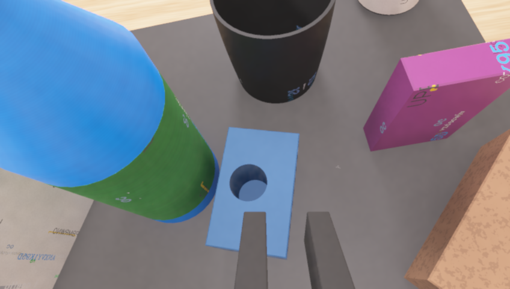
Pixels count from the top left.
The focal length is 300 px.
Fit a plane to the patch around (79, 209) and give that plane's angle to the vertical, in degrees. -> 0
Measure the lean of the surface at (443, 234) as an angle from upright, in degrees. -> 0
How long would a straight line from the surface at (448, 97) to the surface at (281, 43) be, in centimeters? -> 8.8
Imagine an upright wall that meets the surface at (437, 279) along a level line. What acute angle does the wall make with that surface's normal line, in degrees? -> 0
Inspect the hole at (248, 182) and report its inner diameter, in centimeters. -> 2.0
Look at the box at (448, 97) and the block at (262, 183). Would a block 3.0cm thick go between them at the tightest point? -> Yes.
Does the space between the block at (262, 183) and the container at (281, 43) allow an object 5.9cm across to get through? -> No.
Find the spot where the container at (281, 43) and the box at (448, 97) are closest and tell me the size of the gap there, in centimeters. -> 4.5
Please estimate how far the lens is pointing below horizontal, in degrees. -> 67
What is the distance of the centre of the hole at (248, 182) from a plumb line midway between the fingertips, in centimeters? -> 3.3
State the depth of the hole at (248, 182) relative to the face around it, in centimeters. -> 3.3
